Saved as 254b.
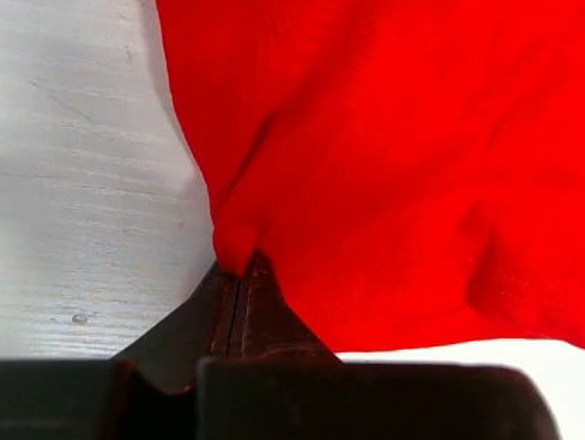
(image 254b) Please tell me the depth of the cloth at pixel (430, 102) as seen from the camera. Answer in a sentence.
It's about 12.9 cm away.
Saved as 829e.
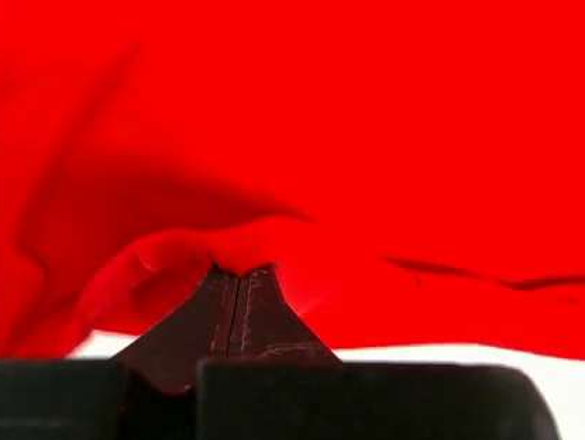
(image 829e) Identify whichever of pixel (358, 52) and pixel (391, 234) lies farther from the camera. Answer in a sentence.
Pixel (391, 234), it's more distant.
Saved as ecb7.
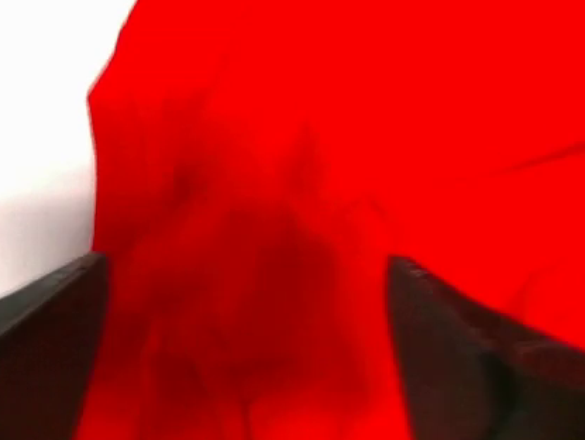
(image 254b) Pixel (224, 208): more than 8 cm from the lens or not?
Yes.
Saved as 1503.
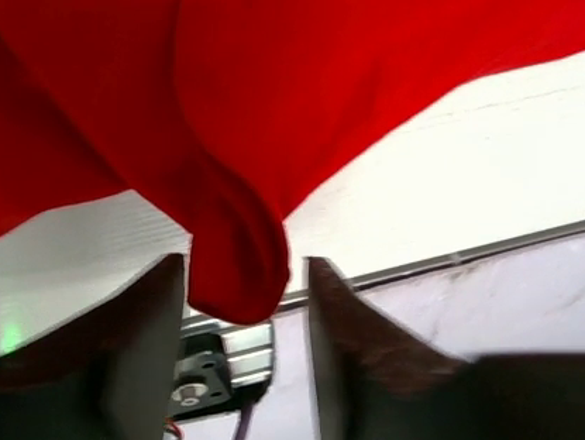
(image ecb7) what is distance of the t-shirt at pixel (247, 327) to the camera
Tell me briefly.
22.8 cm, roughly.
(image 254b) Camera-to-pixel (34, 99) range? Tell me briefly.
Roughly 10.6 cm.
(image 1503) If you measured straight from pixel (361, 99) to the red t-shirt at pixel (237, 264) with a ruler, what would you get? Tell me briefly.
Around 5.4 cm, point to point.
